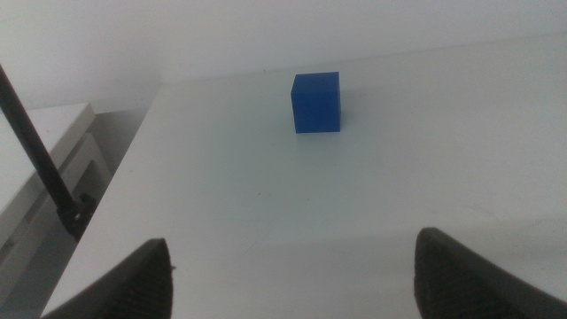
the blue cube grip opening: 4.9 centimeters.
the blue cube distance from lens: 40.8 centimeters.
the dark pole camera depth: 41.0 centimeters.
